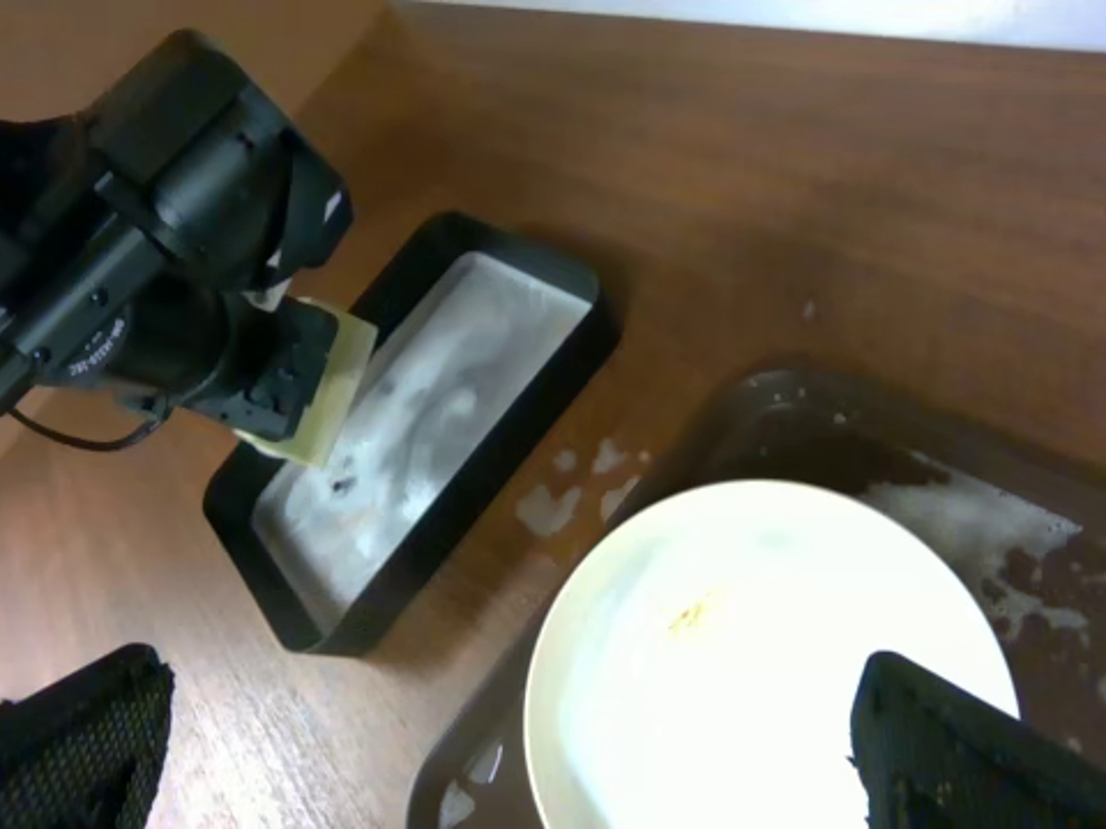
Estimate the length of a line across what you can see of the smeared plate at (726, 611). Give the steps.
Real span: about 18.2 cm
Opposite edges: (532, 656), (1000, 652)
Span in the image = sqrt((1000 - 532)^2 + (656 - 652)^2) = 468 px
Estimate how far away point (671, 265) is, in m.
0.451
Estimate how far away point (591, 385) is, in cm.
43.6
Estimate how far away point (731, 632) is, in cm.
32.0
